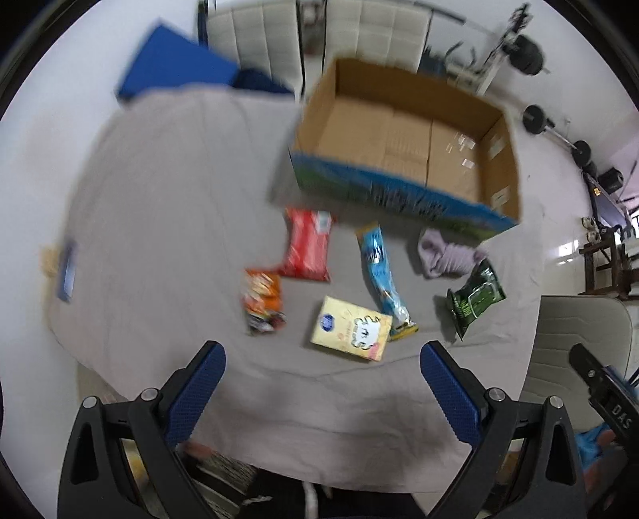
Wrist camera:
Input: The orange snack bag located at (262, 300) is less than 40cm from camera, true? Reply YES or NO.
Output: YES
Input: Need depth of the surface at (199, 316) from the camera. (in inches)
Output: About 11.6in from the camera.
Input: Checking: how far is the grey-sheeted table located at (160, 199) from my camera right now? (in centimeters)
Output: 32.8cm.
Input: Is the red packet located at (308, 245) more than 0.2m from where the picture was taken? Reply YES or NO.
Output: YES
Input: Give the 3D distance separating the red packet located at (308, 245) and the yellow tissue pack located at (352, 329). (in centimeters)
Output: Somewhere around 11.5cm.
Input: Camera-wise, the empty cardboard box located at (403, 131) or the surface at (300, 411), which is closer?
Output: That would be the surface at (300, 411).
